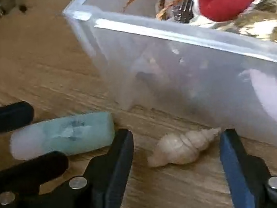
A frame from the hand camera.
<question>Measure longest side of the seashell at pixel (184, 148). Use cm.</question>
<answer>3 cm.</answer>
<question>narrower than 3.4 cm, the seashell at pixel (184, 148)?
A: Yes
B: No</question>
<answer>A</answer>
